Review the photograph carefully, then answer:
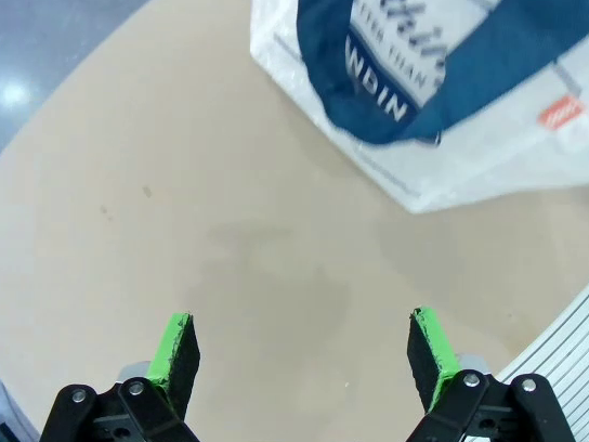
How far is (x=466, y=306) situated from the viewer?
1.287 feet

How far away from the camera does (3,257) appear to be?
0.423 meters

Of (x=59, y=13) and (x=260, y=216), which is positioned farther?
(x=59, y=13)

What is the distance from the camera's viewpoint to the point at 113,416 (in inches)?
3.44

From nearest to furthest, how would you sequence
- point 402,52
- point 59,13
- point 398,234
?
point 402,52 → point 398,234 → point 59,13

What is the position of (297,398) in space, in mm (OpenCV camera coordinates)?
(2, 196, 405)

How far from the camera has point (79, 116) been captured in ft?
1.349

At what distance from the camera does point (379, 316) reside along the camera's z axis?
398mm

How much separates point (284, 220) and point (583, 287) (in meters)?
0.372

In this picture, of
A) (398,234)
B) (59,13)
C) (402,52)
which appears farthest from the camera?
(59,13)

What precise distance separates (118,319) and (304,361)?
0.219m

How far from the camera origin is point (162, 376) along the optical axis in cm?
10.2

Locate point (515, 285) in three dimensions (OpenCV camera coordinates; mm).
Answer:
(248, 72, 388)

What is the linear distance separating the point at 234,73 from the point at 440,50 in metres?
0.262

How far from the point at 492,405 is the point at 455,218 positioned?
32.9 cm

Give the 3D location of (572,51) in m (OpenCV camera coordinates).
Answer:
(0.120, -0.075, 0.129)

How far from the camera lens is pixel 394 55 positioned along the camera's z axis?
0.222m

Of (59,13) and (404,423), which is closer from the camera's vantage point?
(404,423)

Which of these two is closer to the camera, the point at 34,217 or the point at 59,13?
the point at 34,217

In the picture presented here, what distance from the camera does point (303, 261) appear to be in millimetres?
401

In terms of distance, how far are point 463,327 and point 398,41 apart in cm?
31.5

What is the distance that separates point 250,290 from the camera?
0.405 metres
